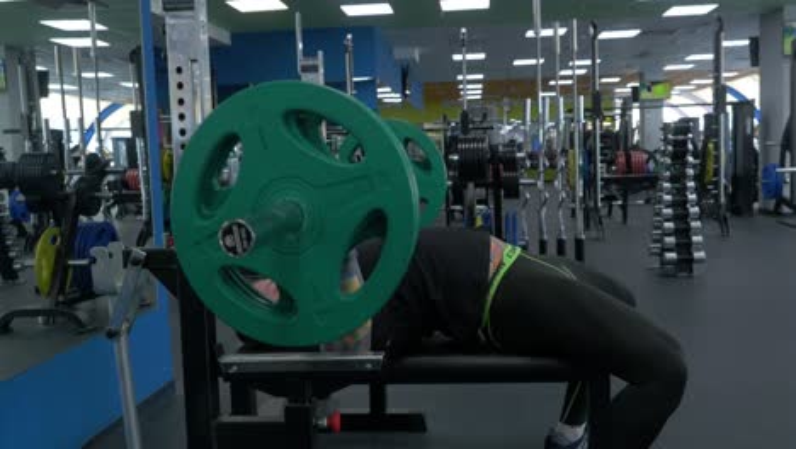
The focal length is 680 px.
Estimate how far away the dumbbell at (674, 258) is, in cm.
450.4
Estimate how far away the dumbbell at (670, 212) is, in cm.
458.6
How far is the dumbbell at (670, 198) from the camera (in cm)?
462.7
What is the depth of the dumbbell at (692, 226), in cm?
456.2
